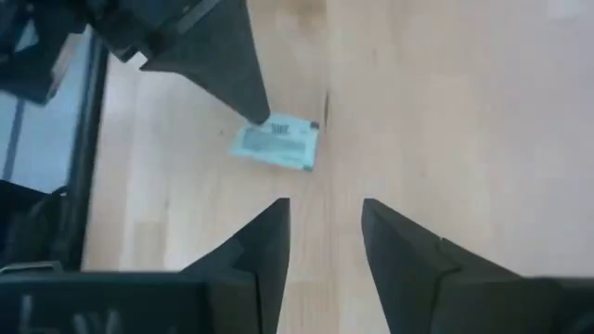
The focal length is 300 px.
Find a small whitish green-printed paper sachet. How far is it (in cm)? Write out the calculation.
Location: (279, 143)
Edges: (271, 163), (282, 115)
Size in pixels = √((282 - 271)² + (163 - 115)²) = 49 px
Actual size ≈ 3.7 cm
Depth = focal length × actual size / size in pixels = 300 × 3.7 / 49 = 22.7 cm
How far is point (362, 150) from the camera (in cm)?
20.2
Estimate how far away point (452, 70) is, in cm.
19.4
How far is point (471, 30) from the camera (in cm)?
19.5
